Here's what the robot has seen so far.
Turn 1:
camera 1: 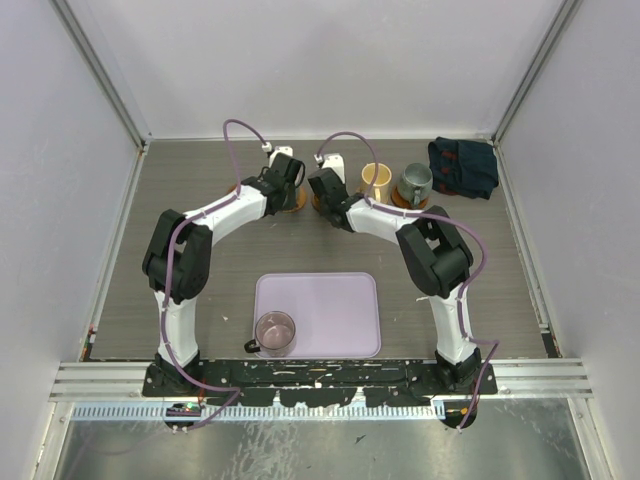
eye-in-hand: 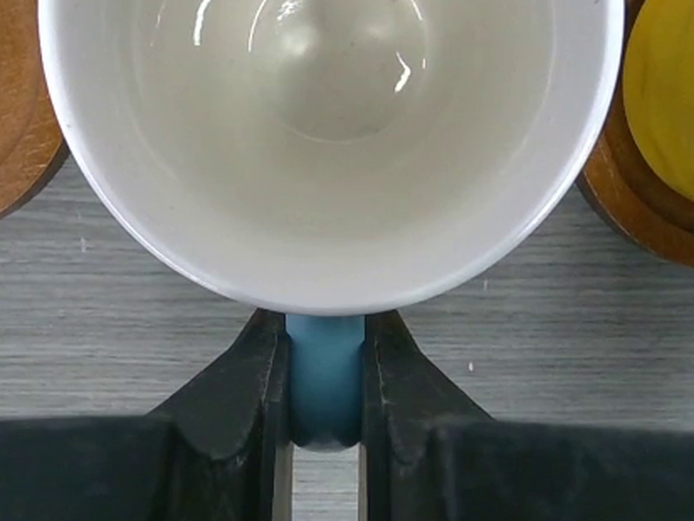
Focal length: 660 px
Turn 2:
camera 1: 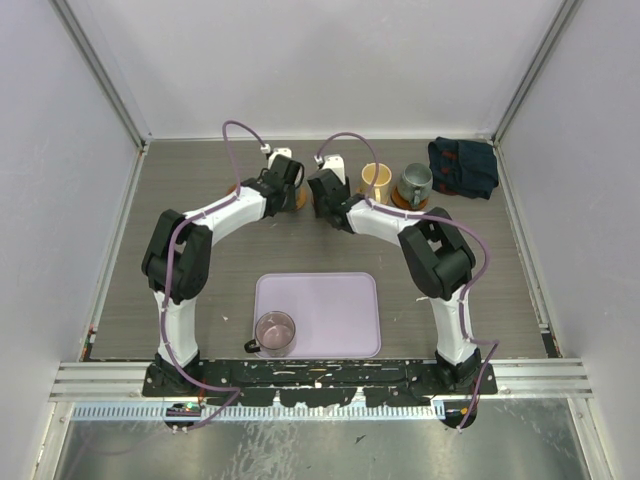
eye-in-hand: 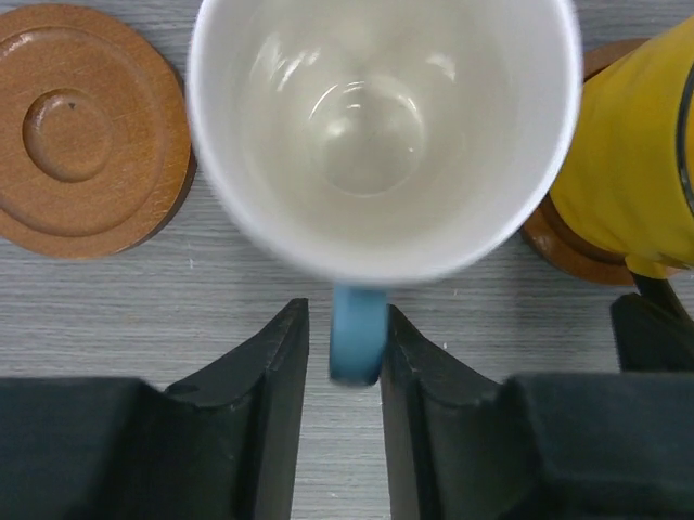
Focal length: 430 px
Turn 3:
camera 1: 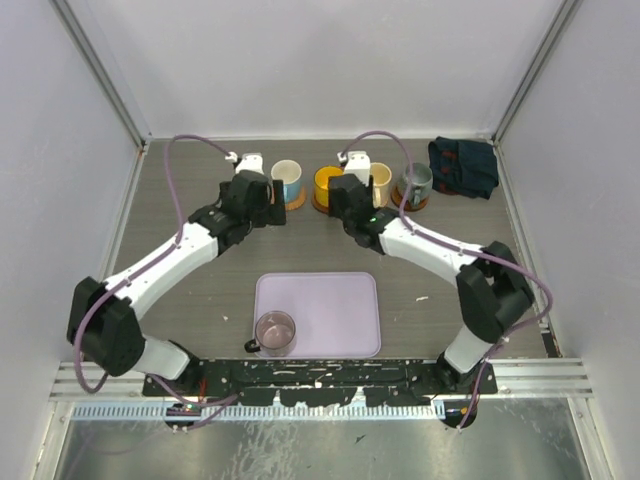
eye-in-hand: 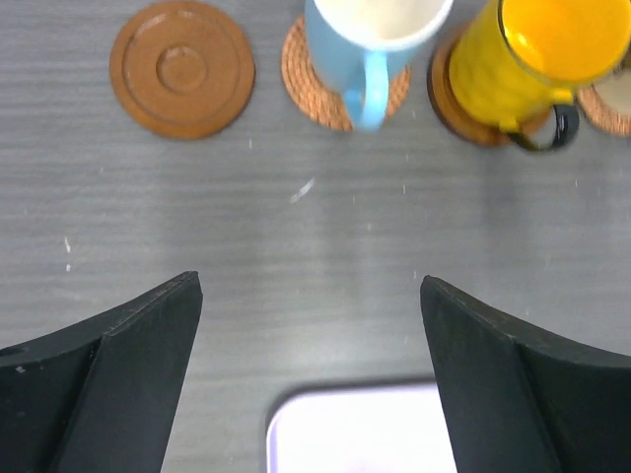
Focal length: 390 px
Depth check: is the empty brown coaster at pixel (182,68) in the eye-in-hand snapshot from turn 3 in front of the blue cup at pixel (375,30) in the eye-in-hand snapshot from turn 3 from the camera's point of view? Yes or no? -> no
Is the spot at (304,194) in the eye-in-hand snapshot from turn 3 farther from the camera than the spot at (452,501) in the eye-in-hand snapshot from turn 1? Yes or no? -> yes
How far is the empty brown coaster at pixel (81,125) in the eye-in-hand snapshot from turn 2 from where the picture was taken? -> 18.9 cm
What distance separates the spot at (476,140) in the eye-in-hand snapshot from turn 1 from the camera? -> 11.1 cm
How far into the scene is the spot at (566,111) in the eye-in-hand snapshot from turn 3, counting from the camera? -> 23.8 cm
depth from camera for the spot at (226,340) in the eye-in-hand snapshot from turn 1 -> 21.2 cm
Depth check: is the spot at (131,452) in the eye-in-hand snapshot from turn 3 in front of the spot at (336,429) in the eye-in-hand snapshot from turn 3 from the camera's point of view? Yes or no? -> yes
